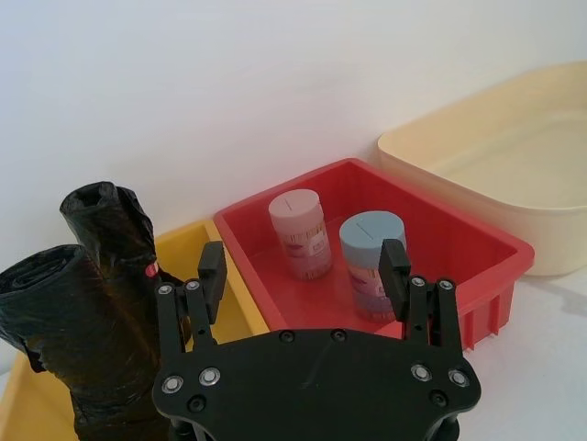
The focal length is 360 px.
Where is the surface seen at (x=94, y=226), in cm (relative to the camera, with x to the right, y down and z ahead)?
(-14.0, 0.3, 25.3)

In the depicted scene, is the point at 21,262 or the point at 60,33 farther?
the point at 60,33

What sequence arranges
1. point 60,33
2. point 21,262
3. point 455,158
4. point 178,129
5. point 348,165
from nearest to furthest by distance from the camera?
point 21,262 → point 60,33 → point 178,129 → point 348,165 → point 455,158

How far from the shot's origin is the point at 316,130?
422 mm

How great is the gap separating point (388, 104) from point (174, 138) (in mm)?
270

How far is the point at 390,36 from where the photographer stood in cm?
42.8

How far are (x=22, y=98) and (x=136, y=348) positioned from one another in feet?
0.732

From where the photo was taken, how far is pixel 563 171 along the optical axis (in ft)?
1.502

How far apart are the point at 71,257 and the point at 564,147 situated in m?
0.593

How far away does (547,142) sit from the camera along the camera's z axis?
20.30 inches

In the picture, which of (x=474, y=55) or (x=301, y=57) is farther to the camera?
(x=474, y=55)

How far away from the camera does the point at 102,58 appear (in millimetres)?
302

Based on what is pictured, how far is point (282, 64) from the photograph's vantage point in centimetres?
37.7

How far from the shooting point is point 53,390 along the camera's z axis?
295 millimetres

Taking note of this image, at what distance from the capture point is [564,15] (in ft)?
1.671

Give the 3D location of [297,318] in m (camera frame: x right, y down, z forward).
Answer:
(0.005, 0.093, 0.347)

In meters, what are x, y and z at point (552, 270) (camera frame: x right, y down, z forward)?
(0.229, 0.043, 0.314)

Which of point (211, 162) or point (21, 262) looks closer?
point (21, 262)

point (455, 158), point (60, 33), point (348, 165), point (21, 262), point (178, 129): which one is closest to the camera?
point (21, 262)

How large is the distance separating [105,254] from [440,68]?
458 mm

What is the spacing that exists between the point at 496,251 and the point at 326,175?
211 millimetres

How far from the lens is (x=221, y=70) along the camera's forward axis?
350mm

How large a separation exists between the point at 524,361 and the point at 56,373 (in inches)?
12.36
